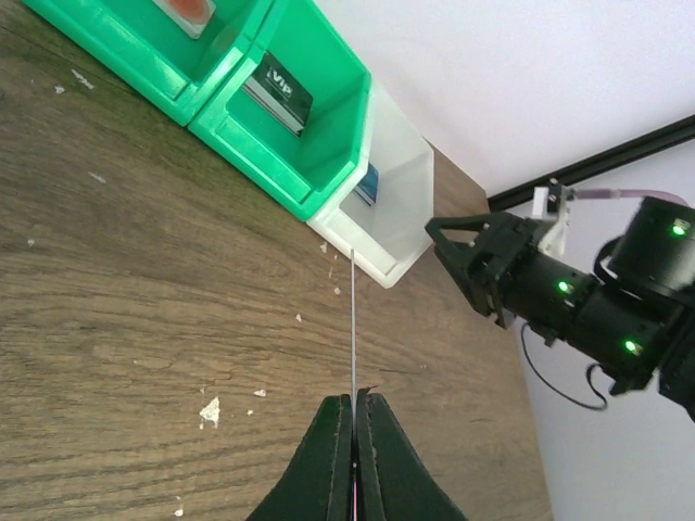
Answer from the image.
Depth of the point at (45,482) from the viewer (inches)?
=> Approximately 8.0 inches.
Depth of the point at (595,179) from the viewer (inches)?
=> Approximately 31.7 inches.
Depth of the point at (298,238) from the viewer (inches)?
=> Approximately 15.6 inches.
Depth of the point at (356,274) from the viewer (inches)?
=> Approximately 17.8 inches.
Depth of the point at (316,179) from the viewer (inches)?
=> Approximately 14.8 inches.
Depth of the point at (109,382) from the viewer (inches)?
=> Approximately 9.3 inches.
